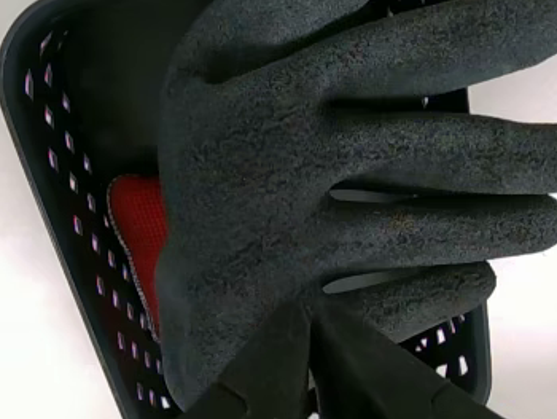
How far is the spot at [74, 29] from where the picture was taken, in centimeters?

The camera is 21.5 cm from the spot at [74, 29].

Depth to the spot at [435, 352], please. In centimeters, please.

That's 24.9 cm.

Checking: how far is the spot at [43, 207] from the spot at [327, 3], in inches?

About 3.9 in, straight-line.

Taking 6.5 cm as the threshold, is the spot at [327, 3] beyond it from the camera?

yes

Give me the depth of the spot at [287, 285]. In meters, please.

About 0.165 m from the camera.

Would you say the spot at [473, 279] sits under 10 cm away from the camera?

no

